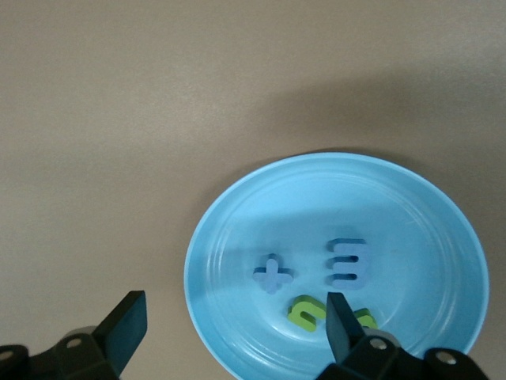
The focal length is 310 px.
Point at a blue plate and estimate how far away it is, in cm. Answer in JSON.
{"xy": [230, 246], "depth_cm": 22.9}
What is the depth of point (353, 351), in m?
0.101
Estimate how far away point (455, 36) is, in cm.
18.0
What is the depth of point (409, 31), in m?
0.183
